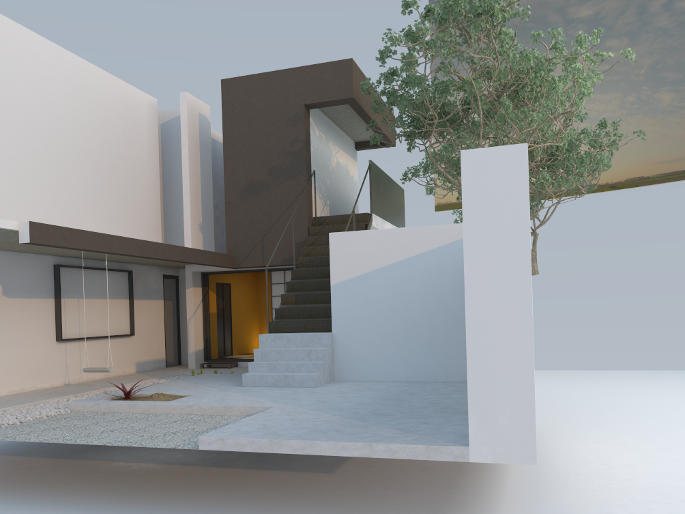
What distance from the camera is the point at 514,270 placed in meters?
4.46

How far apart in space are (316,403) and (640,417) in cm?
560

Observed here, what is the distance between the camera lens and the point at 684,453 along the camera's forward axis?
6.95 meters

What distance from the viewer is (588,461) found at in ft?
22.0

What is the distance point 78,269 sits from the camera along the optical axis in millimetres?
10607

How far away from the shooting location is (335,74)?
38.3 ft

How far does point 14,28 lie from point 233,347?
7609 mm

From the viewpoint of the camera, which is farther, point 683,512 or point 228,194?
point 228,194

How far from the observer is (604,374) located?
15.0m

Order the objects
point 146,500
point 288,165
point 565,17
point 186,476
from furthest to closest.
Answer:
point 565,17 → point 288,165 → point 186,476 → point 146,500

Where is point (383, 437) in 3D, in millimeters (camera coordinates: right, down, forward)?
(336, 1491, 4864)

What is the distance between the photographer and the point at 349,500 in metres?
5.58

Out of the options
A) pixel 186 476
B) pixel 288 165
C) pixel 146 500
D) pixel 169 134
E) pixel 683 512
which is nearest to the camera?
pixel 683 512

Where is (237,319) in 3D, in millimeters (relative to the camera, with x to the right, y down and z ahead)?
(-2524, 1512, 14437)

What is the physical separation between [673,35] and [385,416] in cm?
1868

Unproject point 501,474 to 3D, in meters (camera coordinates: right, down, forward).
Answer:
(1.72, 2.34, 6.32)

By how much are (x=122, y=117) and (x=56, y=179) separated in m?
2.38

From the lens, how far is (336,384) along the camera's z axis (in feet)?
28.0

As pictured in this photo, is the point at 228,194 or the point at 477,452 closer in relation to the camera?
the point at 477,452

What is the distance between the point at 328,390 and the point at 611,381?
8.57 m

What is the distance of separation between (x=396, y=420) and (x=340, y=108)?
27.5ft

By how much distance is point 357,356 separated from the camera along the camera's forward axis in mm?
8913

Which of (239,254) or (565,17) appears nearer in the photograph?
(239,254)
